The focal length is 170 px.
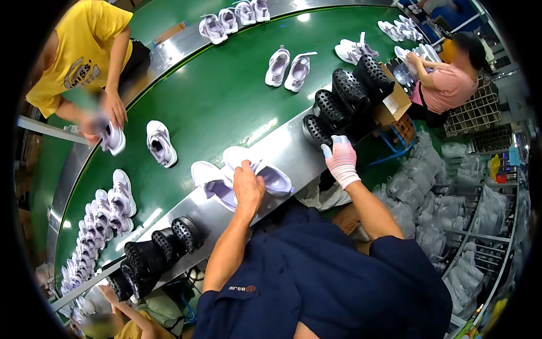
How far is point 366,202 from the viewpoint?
39.4cm

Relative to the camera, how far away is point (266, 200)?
639 millimetres

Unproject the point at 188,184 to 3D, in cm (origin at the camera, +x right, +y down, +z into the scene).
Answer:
(-34.8, 5.0, 61.0)

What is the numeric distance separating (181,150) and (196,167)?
0.15 m

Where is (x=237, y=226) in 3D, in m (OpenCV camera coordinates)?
(-0.094, 0.128, 0.384)

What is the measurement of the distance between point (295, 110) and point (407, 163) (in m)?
1.38

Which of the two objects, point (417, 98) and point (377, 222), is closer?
point (377, 222)

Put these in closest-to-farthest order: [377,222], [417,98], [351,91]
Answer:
[377,222] < [351,91] < [417,98]

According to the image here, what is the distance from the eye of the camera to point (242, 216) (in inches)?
15.80

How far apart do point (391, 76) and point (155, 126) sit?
1097 millimetres

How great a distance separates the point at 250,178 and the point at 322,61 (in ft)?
2.31

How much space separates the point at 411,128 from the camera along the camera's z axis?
90.7cm

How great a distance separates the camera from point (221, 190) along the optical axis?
1.718 ft

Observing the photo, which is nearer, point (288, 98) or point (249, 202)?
point (249, 202)

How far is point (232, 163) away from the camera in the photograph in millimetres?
562

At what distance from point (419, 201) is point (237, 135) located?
1.63 metres

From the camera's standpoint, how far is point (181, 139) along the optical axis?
617 millimetres

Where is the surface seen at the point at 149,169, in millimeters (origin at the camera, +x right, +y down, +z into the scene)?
(-545, -9, 587)

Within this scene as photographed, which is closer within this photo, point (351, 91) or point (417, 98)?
point (351, 91)

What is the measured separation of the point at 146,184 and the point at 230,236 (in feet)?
1.72

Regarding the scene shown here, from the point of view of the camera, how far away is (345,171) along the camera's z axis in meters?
0.46

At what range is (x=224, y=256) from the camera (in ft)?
1.09

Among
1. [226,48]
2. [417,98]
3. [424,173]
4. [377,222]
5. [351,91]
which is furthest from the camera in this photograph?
[424,173]
